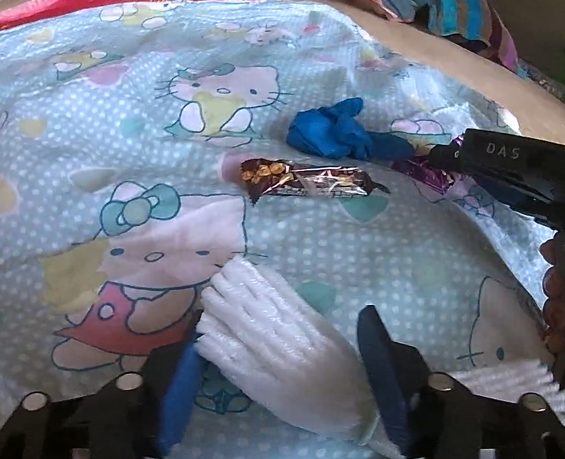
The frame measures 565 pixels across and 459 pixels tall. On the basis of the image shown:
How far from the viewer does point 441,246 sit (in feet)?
0.55

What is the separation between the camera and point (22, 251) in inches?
4.97

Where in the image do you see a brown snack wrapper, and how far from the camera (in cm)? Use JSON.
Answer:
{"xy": [308, 181], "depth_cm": 17.8}

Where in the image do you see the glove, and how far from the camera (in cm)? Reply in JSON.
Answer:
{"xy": [335, 134], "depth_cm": 21.3}

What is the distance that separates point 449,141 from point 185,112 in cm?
21.7

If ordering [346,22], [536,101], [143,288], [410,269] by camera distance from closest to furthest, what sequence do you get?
[143,288] → [410,269] → [346,22] → [536,101]

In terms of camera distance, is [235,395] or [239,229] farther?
[239,229]

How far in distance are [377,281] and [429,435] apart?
0.10 metres

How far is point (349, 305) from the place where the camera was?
0.463 ft

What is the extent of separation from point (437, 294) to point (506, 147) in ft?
0.28

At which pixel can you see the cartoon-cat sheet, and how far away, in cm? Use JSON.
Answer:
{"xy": [63, 164], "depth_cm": 15.3}

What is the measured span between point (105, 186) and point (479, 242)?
0.22 m

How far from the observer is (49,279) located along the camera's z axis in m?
0.12

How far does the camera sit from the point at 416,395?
0.07m

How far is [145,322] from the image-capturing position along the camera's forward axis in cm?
11.9

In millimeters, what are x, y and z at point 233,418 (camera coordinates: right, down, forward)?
(-16, 62, 97)

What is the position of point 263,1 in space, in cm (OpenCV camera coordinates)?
(-2.9, -35.1, 43.0)

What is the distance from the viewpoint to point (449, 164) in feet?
0.68

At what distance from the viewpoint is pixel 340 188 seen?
181 mm
